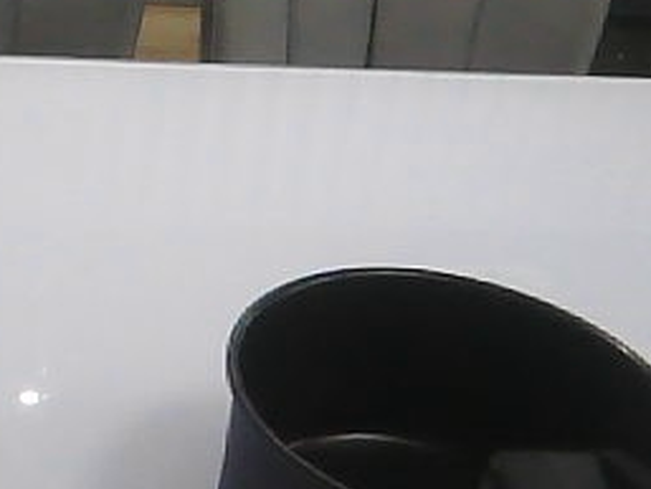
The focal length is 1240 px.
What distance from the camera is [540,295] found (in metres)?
0.724

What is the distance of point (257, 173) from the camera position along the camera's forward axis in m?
0.805

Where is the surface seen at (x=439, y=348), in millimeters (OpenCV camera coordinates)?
(47, 43, 529)

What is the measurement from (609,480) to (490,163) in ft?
2.563

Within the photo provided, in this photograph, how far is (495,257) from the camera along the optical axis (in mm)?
756

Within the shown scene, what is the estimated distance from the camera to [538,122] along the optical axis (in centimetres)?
96.9

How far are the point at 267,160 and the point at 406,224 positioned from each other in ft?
0.367

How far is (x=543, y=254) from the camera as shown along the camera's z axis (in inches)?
30.33

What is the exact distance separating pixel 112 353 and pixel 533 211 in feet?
1.107

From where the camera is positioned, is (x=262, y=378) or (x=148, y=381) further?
(x=148, y=381)

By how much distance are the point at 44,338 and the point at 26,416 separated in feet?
0.215

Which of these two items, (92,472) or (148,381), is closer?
(92,472)

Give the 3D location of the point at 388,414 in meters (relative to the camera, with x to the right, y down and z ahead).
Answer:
(0.027, 0.074, 0.552)

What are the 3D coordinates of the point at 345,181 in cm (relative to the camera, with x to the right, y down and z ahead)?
(1.3, -4.1, 81.6)

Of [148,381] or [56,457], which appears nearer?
[56,457]

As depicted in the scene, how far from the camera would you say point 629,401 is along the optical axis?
485mm

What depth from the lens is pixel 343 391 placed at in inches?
21.42

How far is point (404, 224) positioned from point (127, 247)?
0.589ft

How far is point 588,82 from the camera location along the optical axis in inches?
42.27

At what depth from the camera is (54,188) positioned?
740mm

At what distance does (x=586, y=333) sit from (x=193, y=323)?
0.213 meters
